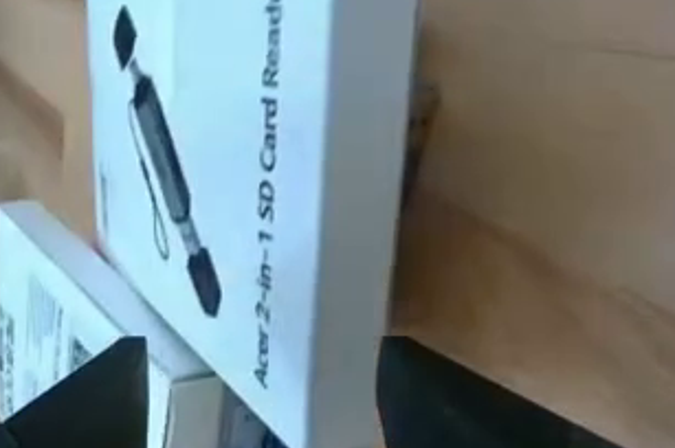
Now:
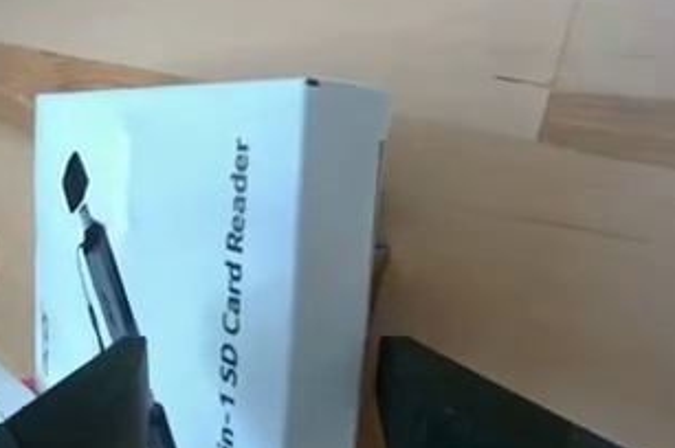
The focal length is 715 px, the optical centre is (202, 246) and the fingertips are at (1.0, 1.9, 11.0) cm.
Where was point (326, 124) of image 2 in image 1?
out of view
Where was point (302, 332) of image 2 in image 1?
[334, 165]
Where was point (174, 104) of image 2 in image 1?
out of view
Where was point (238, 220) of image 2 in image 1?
[273, 54]
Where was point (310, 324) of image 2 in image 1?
[343, 157]
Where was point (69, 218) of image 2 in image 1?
[120, 75]
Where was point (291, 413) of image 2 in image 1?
[323, 253]
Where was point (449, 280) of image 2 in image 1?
[501, 117]
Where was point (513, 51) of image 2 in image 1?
out of view
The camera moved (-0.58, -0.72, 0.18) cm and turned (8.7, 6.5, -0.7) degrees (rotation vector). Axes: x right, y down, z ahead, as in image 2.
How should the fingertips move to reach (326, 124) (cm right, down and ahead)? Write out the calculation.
In image 1: out of view, so can't triangulate
Depth ≈ 9.1 cm
Right of the camera = (x - centre x) · depth / focal length = (326 - 202) · 9.1 / 715 = 1.6 cm
Down from the camera = (y - centre y) · depth / focal length = (124 - 246) · 9.1 / 715 = -1.6 cm
From the fingertips = (right, down, depth) - fingertips = (1.6, -1.6, 9.1) - (1.0, 1.9, 11.0) = (0.6, -3.5, -1.9) cm
Is that point where the fingertips would close? no
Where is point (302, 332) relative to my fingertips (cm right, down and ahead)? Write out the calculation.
In image 1: (334, 165)
Lens distortion: small
Corrected for the turn = (334, 165) rotated by (-8.7, -6.5, 0.7) degrees = (251, 276)
Shift in y = 276 - 332 = -56 px
Pixels from centre = 276 - 246 = 30 px
Depth = (focal length · move down - pixels from centre · move ahead) / shift = (715 · (-0.72) - 30 · 0.18) / (-56) = (-514.8 - 5.4) / (-56) = -520.2 / (-56) = 9.3 cm
Right of the camera = (x - centre x) · depth / focal length = (302 - 202) · 9.3 / 715 = 1.3 cm
Down from the camera = (y - centre y) · depth / focal length = (332 - 246) · 9.3 / 715 = 1.1 cm
From the fingertips = (right, down, depth) - fingertips = (1.3, 1.1, 9.3) - (1.0, 1.9, 11.0) = (0.3, -0.8, -1.7) cm
Is that point where the fingertips would close? maybe
